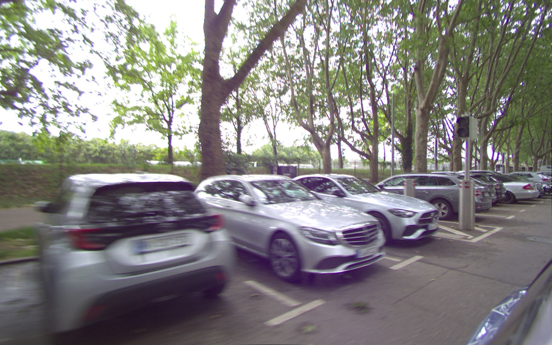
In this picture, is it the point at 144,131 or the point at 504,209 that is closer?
the point at 504,209

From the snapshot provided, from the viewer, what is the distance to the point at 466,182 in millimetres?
7469

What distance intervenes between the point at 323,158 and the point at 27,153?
18.0 metres

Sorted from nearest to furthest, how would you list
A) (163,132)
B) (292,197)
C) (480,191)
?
(292,197) < (480,191) < (163,132)

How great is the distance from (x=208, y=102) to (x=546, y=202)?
1594 cm

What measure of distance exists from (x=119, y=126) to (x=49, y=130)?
5115 mm

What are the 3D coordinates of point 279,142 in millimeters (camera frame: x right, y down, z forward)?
(778, -3000, 33618)

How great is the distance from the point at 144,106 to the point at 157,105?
725 cm

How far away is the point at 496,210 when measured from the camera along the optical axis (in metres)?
11.0

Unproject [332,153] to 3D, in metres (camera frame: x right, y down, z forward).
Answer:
(4.70, -1.16, 22.34)

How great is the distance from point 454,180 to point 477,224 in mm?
1263

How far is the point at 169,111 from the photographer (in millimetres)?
26119

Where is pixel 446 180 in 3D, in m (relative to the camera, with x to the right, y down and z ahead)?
(4.71, 0.29, 7.69)

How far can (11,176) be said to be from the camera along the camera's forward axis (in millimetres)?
13560

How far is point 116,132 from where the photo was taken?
25.8 m

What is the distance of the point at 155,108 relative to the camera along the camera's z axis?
2730cm

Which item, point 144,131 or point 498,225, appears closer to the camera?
point 498,225

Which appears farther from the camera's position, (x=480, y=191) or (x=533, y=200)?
(x=533, y=200)

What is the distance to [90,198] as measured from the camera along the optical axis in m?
2.62

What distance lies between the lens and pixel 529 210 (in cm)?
1064

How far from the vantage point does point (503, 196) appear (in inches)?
486

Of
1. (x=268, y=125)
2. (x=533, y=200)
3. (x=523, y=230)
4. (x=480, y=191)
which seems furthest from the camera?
(x=268, y=125)

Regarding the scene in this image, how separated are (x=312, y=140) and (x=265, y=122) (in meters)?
9.78
